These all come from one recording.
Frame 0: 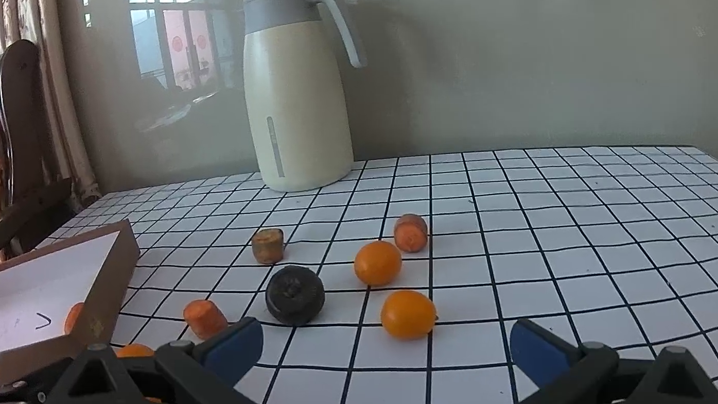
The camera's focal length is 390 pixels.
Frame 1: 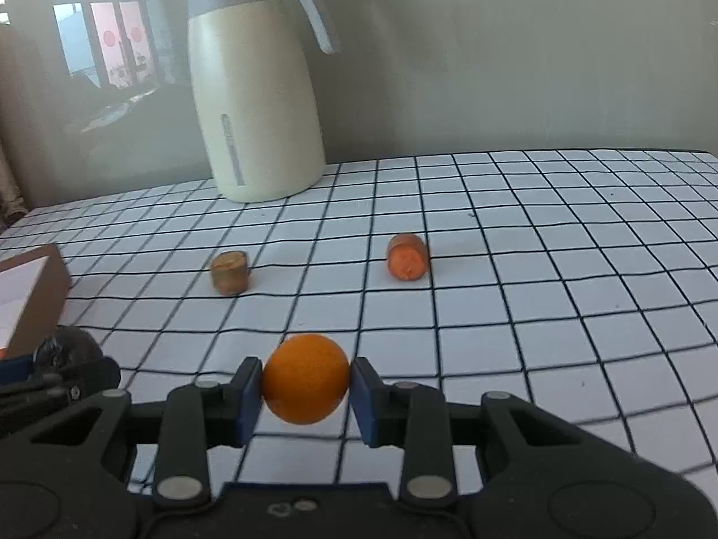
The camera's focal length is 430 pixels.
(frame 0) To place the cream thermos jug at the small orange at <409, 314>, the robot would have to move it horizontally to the right in the image.
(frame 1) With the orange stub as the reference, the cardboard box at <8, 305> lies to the left in the picture.
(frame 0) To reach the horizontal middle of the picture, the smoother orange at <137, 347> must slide right.
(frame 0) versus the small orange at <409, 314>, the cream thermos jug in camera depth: farther
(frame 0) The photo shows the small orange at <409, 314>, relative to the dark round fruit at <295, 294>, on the right.
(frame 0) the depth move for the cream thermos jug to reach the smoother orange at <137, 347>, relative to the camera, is closer
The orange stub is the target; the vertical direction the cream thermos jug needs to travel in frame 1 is down.
